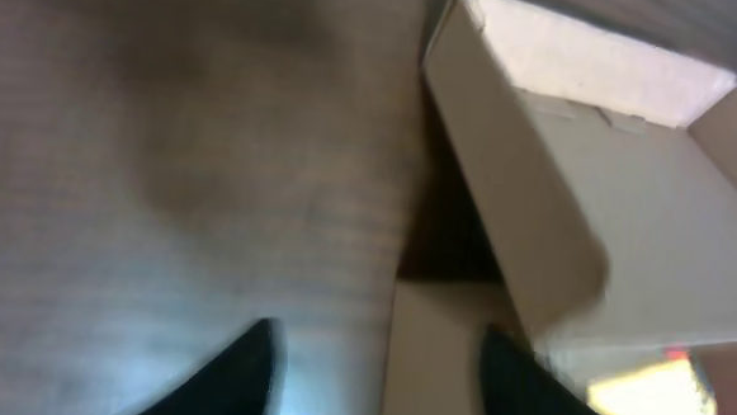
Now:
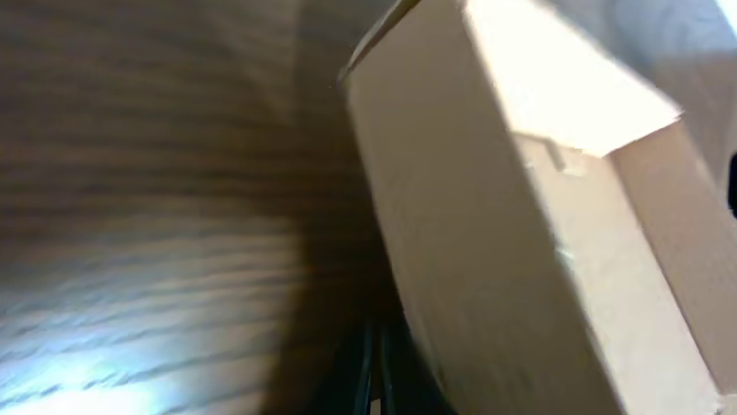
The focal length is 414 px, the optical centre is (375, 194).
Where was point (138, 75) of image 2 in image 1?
[349, 32]
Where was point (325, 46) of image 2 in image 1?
hidden
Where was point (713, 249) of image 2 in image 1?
out of view
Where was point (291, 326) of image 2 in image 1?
[426, 205]
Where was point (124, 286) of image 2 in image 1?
[334, 148]
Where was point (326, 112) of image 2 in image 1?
hidden
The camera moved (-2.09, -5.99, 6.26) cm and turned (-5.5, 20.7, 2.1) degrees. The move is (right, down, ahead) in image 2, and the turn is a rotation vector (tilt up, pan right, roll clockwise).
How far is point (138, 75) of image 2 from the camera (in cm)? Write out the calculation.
Same point in image 1: (349, 32)
Lens distortion: small
With the camera's turn undone = (349, 32) rotated by (5.5, -20.7, -2.1) degrees = (175, -31)
Disparity in y = -31 - 75 = -106 px
Pixels from centre = -31 - 194 = -225 px
Depth = (focal length · move down - pixels from centre · move ahead) / disparity = (414 · (-5.99) - (-225) · 6.26) / (-106) = (-2479.86 - (-1408.5)) / (-106) = -1071.36 / (-106) = 10.1 cm
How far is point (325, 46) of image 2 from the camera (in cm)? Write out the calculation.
Same point in image 1: hidden, so can't triangulate
Depth ≈ 13.7 cm
